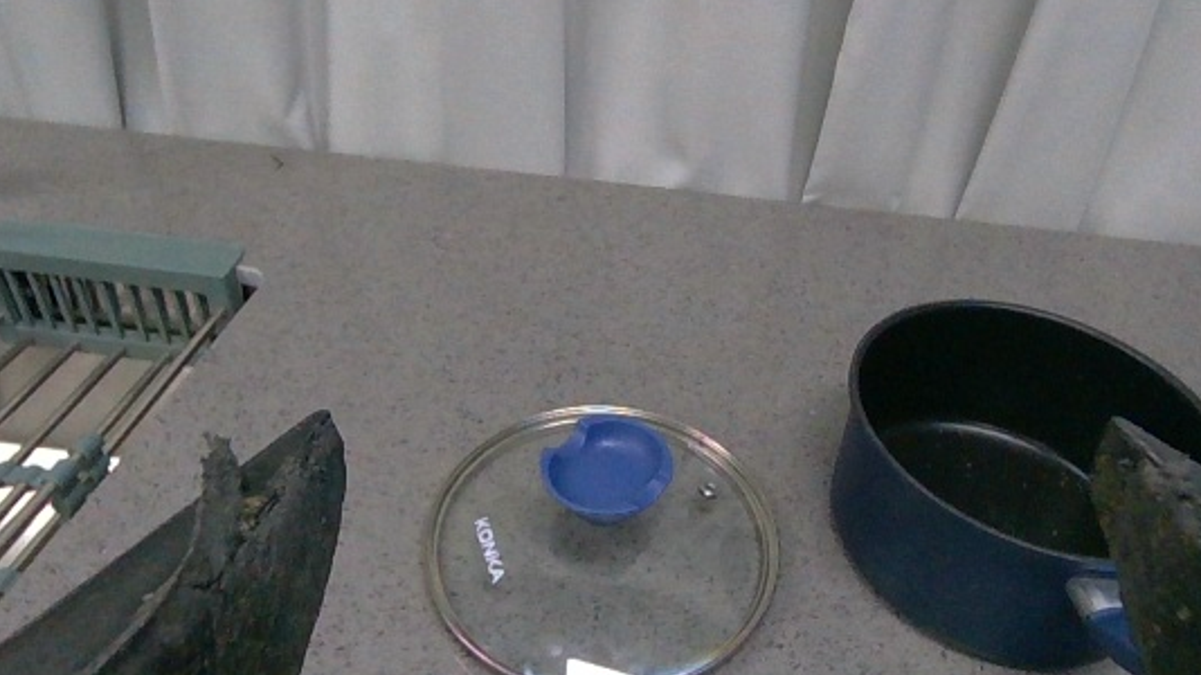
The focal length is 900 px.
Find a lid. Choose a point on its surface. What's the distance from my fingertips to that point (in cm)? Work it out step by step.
Where the fingertips would meet: at (719, 444), depth ≈ 10.2 cm
Lid: at (588, 610), depth ≈ 40.4 cm
Ahead = object depth − fingertip depth = 40.4 − 10.2 = 30.2 cm
Right of the fingertips ≈ -2.8 cm
Down from the fingertips ≈ 13.0 cm
Straight-line distance = √(ahead² + right² + down²) = √(30.2² + (-2.8)² + 13.0²) = 33.0 cm
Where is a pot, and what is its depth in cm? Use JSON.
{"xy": [981, 401], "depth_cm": 50.4}
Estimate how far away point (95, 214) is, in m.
0.665
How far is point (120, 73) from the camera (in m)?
0.768
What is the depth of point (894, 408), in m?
0.496
